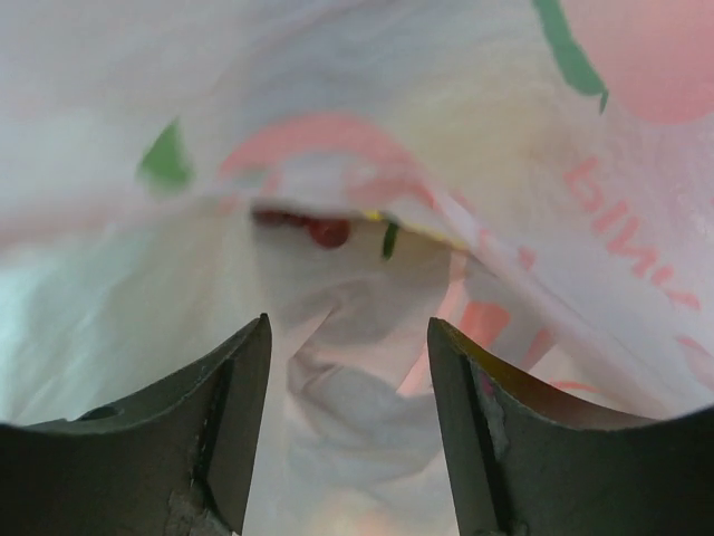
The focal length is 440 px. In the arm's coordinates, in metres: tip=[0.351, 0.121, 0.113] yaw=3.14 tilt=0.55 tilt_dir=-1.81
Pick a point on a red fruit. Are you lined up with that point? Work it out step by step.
Red fruit: at (330, 233)
Where the gripper would land: (326, 253)
Error right in the image ≈ 0.002 m
Error up in the image ≈ 0.011 m
Image right, in the arm's axes = (cos(yaw), sin(yaw)) = (cos(3.14), sin(3.14)) = (-1.000, 0.002)
Image up, in the arm's axes = (-sin(yaw), cos(yaw)) = (-0.002, -1.000)
Move = error right × image right + error up × image up = 0.002 × (-1.000, 0.002) + 0.011 × (-0.002, -1.000) = (-0.002, -0.011) m
Goal = tip + move = (0.351, 0.121) + (-0.002, -0.011) = (0.349, 0.110) m
Length of the move = √((-0.002)² + (-0.011)²) = 0.011 m
Lined up (within 0.02 m)? 0.011 < 0.02, so yes
